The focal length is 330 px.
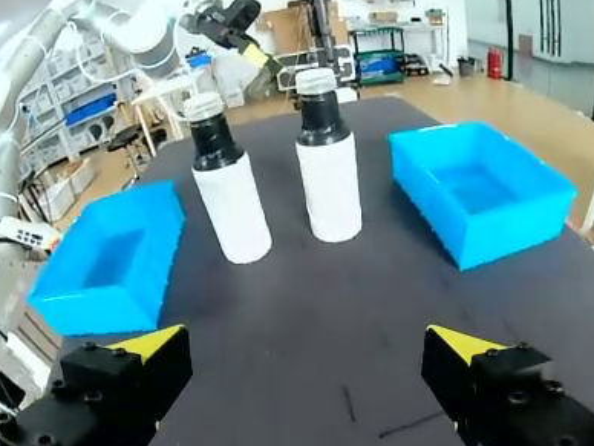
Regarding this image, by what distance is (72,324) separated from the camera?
1.002 feet

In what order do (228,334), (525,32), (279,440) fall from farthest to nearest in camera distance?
(525,32), (228,334), (279,440)

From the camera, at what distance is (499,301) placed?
0.269 meters

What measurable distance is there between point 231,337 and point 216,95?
0.238 meters

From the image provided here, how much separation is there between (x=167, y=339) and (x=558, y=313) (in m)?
0.332

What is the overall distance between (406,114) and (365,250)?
0.490 metres

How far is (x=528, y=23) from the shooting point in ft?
8.828

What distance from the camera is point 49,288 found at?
319mm

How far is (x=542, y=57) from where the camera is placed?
2.707 meters

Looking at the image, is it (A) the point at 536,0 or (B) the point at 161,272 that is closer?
(B) the point at 161,272

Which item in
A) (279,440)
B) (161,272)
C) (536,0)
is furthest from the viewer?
(536,0)

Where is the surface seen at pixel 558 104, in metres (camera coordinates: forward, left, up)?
(2.590, -2.923, 1.341)

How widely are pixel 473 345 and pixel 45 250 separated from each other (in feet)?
2.541

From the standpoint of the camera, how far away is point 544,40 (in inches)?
100.68

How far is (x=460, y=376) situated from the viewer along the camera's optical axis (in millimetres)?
75

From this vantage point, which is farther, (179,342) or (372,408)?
(372,408)

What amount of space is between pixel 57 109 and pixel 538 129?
5806mm

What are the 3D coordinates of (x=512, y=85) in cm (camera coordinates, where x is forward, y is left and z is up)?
(327.8, -279.2, 182.1)

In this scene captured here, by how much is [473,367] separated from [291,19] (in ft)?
14.379

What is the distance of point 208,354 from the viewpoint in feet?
0.946

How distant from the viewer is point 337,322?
0.297 metres

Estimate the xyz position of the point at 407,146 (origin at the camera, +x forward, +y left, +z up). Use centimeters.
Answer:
(44.9, -16.2, 11.3)

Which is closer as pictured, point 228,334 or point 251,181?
point 228,334
